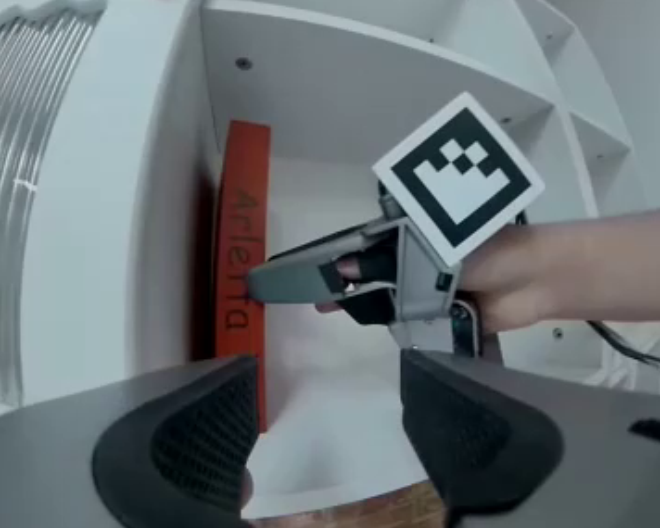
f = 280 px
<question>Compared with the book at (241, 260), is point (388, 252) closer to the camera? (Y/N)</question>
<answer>Y</answer>
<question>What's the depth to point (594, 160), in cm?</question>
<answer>39.0</answer>
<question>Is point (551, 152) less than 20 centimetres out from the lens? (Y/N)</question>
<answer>N</answer>
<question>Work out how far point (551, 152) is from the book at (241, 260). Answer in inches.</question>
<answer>14.4</answer>
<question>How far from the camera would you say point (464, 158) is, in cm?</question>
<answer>11.9</answer>
